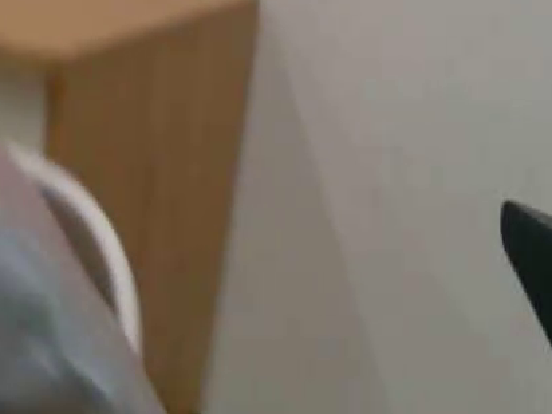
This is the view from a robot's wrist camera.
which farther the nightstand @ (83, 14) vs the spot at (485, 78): The spot at (485, 78)
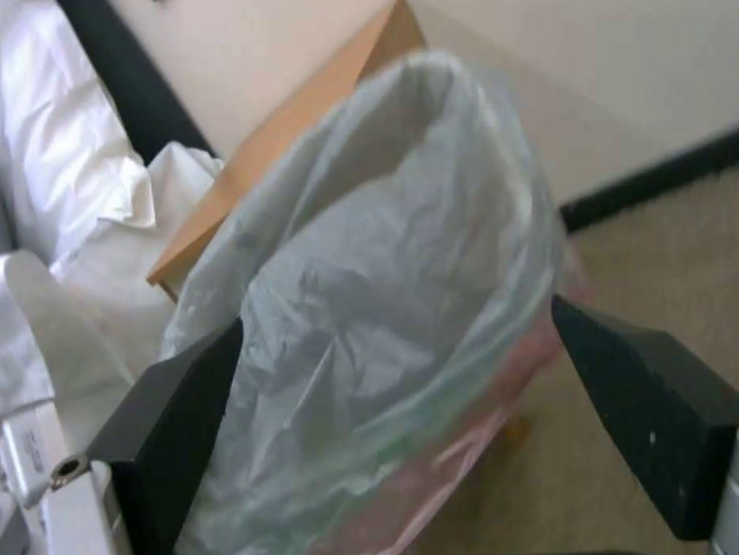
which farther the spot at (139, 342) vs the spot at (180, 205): The spot at (180, 205)
